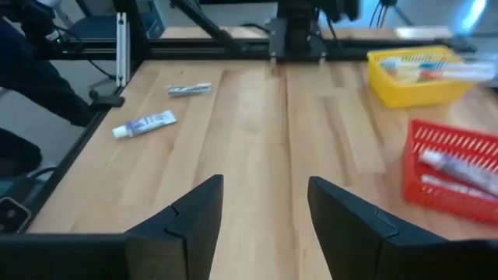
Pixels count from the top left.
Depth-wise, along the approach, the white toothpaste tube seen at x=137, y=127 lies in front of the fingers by 11.7 inches.
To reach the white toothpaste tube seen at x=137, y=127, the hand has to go left.
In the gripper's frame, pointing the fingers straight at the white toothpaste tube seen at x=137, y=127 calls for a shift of 7.5 inches left and 2.7 inches down.
